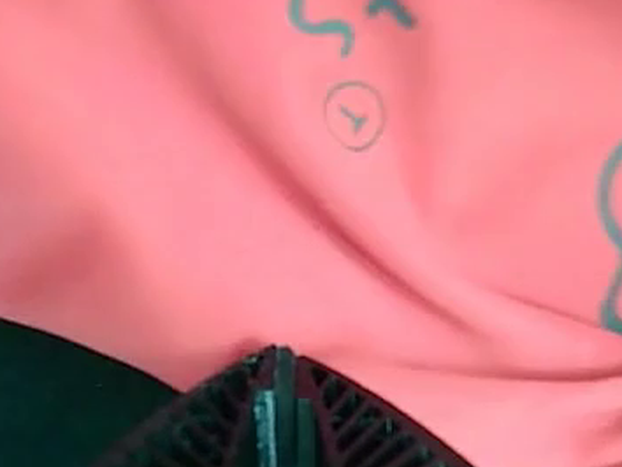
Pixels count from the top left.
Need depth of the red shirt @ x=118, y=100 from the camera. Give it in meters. 0.138 meters
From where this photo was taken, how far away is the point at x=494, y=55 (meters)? 0.130 meters
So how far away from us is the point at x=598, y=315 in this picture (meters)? 0.148 meters
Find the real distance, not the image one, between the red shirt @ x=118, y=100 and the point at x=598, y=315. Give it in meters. 0.096 meters
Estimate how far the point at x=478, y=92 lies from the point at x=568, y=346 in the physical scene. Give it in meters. 0.053 meters
